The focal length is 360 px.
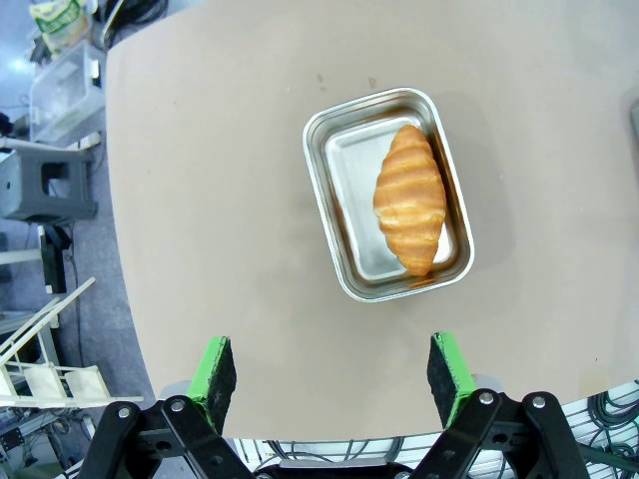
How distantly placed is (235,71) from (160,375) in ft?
1.388

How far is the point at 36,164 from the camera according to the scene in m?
1.177

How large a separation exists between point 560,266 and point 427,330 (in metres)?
0.166

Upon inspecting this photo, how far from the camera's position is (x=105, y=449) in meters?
0.073

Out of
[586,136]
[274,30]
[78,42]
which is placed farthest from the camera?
[78,42]

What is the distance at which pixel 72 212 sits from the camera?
4.540 feet

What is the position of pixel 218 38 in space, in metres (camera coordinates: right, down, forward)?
(-0.129, -0.264, 0.400)

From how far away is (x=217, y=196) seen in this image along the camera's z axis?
0.417 meters

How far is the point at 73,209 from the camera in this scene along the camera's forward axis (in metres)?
1.390

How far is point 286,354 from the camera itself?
41.4 centimetres

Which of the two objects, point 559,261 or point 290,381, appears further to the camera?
point 290,381

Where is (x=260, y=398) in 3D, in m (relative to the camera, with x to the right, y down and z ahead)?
(-0.075, 0.196, 0.427)

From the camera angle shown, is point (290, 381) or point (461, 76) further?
point (290, 381)

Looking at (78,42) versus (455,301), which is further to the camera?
(78,42)

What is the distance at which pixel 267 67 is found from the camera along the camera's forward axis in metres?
0.389

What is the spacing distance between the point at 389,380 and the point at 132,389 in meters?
1.639

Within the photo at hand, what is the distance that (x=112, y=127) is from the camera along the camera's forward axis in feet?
1.473

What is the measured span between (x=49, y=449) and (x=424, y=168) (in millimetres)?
2781

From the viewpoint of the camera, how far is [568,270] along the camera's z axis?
332 millimetres

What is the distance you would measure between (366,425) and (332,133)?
339 millimetres

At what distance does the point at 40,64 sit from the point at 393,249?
2.224 meters

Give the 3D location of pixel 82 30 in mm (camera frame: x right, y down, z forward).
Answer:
(-1174, -1062, 1293)

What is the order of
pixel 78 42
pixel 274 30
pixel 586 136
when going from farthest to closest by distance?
pixel 78 42 → pixel 274 30 → pixel 586 136
